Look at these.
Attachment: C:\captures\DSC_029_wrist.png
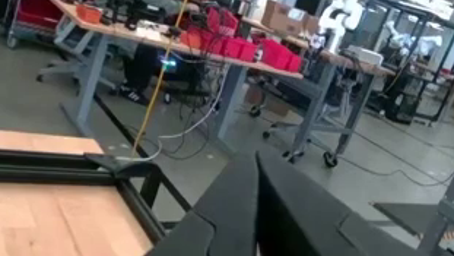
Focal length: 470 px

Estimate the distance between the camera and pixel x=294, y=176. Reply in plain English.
Pixel x=294, y=176 appears at a camera distance of 0.09m.
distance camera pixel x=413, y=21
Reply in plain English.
Measured from the camera, pixel x=413, y=21 is 4.98m away.
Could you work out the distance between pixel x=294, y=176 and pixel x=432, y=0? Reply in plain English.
As the crow flies, pixel x=294, y=176 to pixel x=432, y=0 is 5.57m.
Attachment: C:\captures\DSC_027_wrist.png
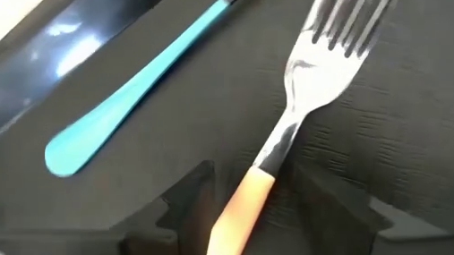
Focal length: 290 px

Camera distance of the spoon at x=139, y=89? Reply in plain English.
Relative to the camera, the spoon at x=139, y=89 sits at a depth of 0.12m.
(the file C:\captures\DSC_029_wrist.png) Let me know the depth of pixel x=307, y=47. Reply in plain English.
Seen from the camera, pixel x=307, y=47 lies at a depth of 3.57m.
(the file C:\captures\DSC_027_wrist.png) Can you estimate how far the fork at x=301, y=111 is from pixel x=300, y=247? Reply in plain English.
As the crow flies, pixel x=300, y=247 to the fork at x=301, y=111 is 0.05m.
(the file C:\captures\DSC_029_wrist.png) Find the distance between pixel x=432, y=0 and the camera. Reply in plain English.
The distance between the camera and pixel x=432, y=0 comes out to 5.03m.
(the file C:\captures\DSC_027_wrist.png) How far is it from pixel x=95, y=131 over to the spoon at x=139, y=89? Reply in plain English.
The vector from pixel x=95, y=131 to the spoon at x=139, y=89 has a length of 0.03m.
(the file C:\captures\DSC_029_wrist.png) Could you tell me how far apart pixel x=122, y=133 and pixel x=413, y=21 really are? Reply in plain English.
A straight line from pixel x=122, y=133 to pixel x=413, y=21 would be 3.45m long.
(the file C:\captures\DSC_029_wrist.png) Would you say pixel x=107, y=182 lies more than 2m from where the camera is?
no
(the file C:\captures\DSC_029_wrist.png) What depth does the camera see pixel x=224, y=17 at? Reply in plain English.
The camera is separated from pixel x=224, y=17 by 2.94m.
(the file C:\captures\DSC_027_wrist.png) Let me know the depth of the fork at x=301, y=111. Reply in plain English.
The range from the camera to the fork at x=301, y=111 is 0.10m.
